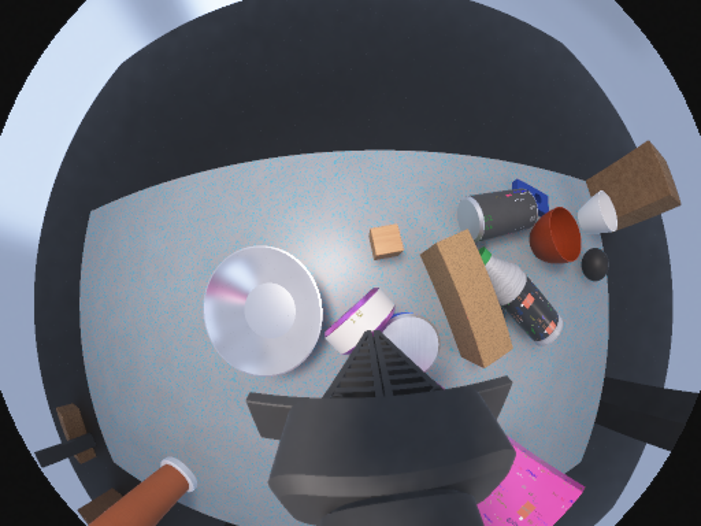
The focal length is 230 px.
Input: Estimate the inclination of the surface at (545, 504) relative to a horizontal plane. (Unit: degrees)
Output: 72°
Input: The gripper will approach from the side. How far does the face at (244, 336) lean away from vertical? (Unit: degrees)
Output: 46°
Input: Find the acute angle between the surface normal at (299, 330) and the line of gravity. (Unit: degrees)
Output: 44°
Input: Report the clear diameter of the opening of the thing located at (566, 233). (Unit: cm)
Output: 8.8 cm
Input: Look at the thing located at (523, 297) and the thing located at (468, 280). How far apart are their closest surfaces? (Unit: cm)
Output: 0.8 cm
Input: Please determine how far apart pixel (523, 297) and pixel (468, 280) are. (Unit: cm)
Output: 10.0 cm
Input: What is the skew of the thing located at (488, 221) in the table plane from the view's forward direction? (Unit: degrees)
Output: 81°
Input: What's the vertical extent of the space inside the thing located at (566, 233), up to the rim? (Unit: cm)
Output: 6.7 cm
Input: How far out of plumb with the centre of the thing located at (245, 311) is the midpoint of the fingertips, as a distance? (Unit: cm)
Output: 12.7 cm
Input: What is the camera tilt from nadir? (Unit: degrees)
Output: 9°
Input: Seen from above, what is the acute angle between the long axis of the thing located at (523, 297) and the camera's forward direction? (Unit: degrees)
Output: 45°
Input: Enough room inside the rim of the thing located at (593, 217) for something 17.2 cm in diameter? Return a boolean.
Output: False
